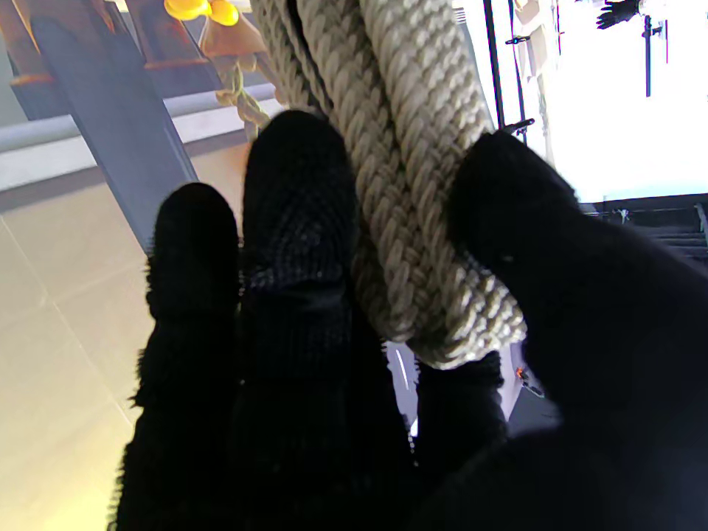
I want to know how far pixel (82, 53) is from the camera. 356mm
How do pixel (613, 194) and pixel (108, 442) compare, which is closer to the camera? pixel (108, 442)
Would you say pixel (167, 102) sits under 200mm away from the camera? nope
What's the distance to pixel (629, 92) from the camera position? 3151mm
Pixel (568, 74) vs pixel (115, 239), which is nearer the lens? pixel (115, 239)
